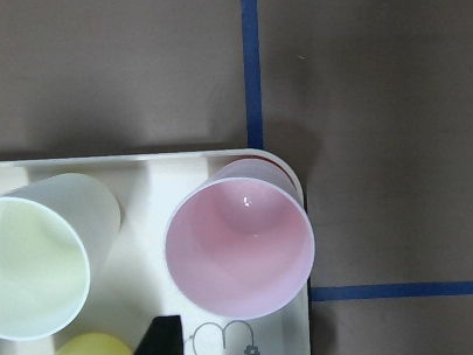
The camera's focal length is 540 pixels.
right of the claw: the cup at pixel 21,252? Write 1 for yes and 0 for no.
0
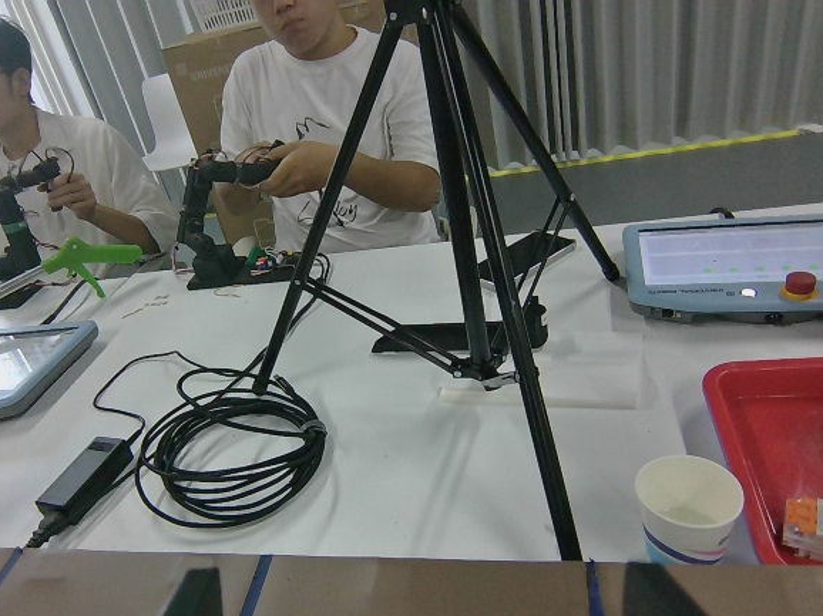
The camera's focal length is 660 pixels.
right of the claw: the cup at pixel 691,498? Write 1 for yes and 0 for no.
1
